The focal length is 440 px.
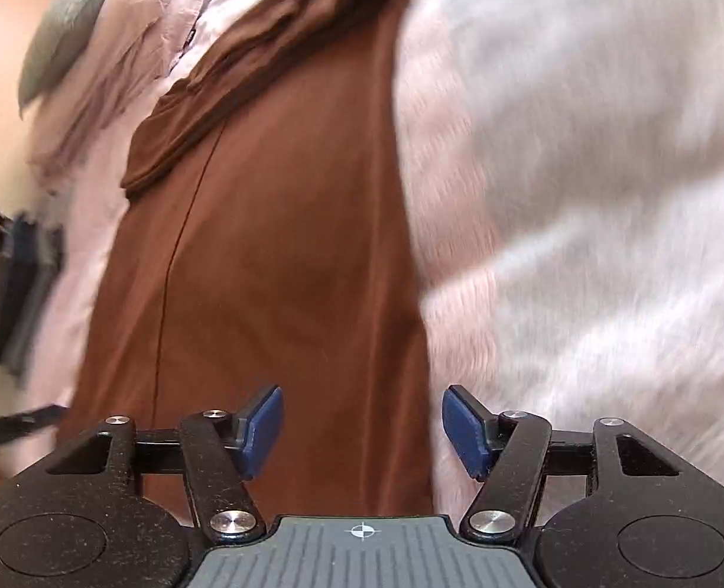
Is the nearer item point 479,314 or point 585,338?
point 585,338

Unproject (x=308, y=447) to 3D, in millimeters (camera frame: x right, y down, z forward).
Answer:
(-23, 68, 190)

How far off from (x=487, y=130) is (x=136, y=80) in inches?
30.39

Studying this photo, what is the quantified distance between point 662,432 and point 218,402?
0.213 meters

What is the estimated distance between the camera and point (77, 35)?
2.121ft

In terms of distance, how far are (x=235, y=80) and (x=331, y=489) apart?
1.134 ft

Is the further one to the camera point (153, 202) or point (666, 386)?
point (153, 202)

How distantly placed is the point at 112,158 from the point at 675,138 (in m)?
0.764

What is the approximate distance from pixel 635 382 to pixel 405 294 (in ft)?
0.310

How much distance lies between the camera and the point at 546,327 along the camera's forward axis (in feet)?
0.446

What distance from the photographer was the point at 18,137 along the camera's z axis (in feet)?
3.406

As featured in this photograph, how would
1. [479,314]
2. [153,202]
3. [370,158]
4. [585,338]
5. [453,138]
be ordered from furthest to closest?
[153,202] > [370,158] > [453,138] > [479,314] > [585,338]

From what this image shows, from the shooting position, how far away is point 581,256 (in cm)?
13.4

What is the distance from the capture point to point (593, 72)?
139 mm

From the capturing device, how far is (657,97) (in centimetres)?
12.2

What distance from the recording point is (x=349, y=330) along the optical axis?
0.192m

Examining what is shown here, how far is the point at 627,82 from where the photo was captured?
0.426 feet

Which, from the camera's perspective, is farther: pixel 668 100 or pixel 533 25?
pixel 533 25

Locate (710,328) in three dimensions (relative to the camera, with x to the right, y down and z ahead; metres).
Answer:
(0.099, 0.010, 0.098)

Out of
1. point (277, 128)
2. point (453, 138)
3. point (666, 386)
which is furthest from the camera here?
point (277, 128)

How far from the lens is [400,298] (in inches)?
6.98

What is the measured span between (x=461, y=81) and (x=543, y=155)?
0.057m

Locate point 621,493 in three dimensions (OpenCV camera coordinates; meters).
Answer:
(0.044, 0.034, 0.061)
